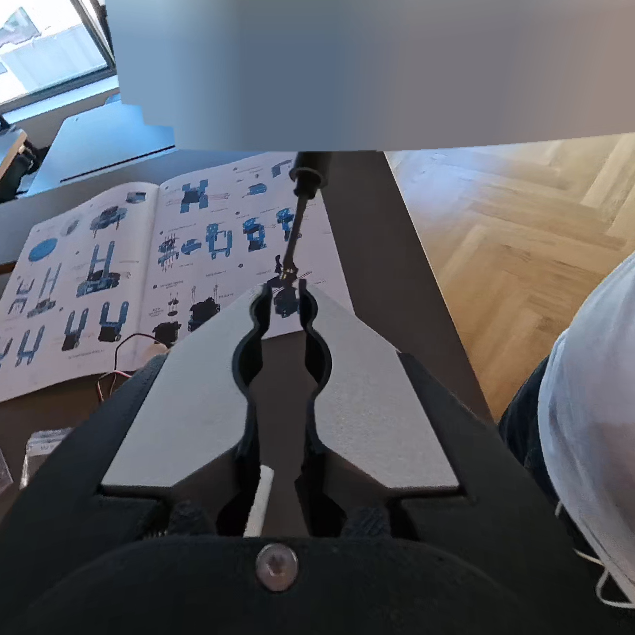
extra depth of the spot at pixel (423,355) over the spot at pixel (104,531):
22.4 cm
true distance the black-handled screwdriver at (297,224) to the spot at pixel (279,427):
17.2 cm
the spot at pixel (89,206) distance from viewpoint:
46.4 cm
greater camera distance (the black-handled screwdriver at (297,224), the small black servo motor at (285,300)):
the small black servo motor
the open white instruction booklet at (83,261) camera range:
40.2 cm
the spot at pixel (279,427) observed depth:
26.7 cm
